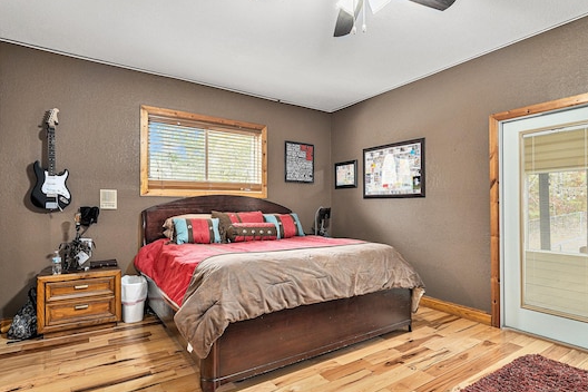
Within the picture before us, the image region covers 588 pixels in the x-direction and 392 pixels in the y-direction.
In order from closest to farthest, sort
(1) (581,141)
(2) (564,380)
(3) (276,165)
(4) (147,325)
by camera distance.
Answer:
(2) (564,380) < (1) (581,141) < (4) (147,325) < (3) (276,165)

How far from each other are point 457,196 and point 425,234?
57cm

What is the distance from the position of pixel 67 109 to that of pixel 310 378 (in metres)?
3.36

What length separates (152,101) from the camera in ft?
12.9

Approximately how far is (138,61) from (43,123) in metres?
1.07

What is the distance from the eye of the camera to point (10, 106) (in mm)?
3267

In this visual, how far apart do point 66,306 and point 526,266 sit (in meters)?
4.08

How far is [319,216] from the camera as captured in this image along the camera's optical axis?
4.86 m

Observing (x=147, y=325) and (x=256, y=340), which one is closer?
(x=256, y=340)

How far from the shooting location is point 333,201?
17.5 feet

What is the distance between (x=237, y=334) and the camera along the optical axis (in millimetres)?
2135

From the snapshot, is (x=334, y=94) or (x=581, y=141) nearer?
(x=581, y=141)

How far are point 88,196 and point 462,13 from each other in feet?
12.3

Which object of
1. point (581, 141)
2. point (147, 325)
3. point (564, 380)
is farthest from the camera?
point (147, 325)

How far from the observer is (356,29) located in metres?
2.93

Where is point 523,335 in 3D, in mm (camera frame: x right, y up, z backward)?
(2030, -1234, -2997)

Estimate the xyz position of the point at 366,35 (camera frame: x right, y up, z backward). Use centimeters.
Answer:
(63, 138, -302)

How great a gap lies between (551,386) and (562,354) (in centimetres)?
67

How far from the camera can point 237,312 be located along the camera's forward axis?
2.07m

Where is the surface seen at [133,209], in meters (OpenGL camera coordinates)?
(-1.73, -0.15, -3.80)

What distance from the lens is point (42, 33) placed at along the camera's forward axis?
3086 millimetres

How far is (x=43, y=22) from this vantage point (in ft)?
9.54
